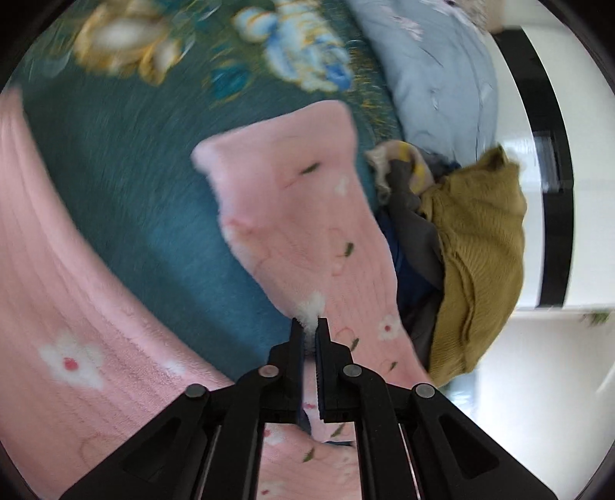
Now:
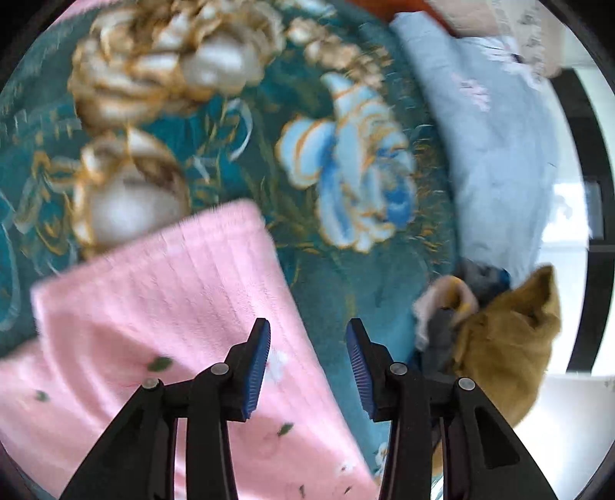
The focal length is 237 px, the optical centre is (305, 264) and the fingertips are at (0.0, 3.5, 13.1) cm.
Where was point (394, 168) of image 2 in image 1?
[331, 54]
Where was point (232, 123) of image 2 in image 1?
[203, 2]
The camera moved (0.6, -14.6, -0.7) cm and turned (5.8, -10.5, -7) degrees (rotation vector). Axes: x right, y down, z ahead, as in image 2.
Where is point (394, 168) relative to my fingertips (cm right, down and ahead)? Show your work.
In image 1: (331, 54)
Lens distortion: too large to triangulate
Estimated depth ≈ 25.3 cm
Right of the camera ≈ 10.6 cm
Down from the camera ≈ -11.5 cm
From the fingertips = (right, down, depth) - fingertips = (10.6, -11.5, 25.3) - (0.0, 3.5, 13.1) = (10.6, -15.0, 12.2) cm
Between the fingers? no
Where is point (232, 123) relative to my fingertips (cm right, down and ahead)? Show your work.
In image 1: (203, 2)
Lens distortion: too large to triangulate
Estimated depth ≈ 14.7 cm
Right of the camera ≈ -5.5 cm
Down from the camera ≈ -10.4 cm
From the fingertips = (right, down, depth) - fingertips = (-5.5, -10.4, 14.7) - (0.0, 3.5, 13.1) = (-5.5, -13.9, 1.6) cm
Between the fingers? no
